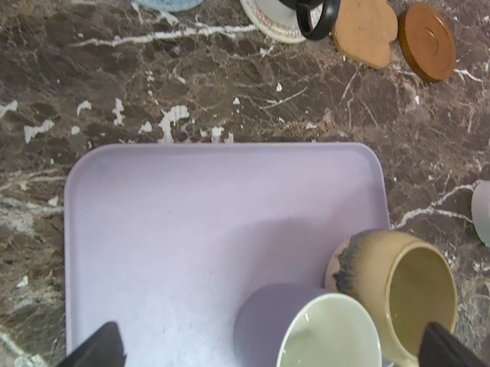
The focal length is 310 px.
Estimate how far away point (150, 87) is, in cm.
26.9
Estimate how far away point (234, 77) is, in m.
0.31
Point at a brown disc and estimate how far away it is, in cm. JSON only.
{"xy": [427, 41], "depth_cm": 44.4}
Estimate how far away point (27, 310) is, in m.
0.21
